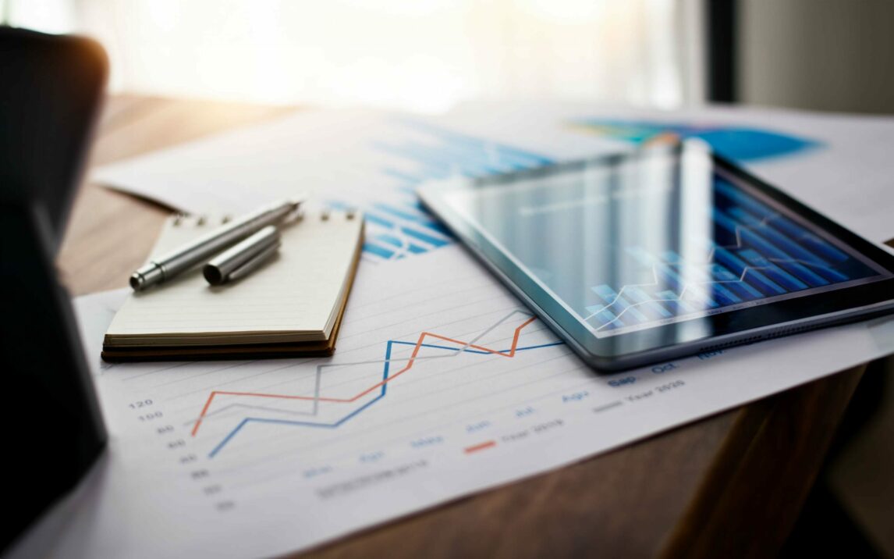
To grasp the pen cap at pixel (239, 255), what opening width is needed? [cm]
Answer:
1 cm
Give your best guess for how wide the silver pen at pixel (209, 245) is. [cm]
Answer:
1 cm
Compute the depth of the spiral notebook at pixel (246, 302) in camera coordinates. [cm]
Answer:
57 cm
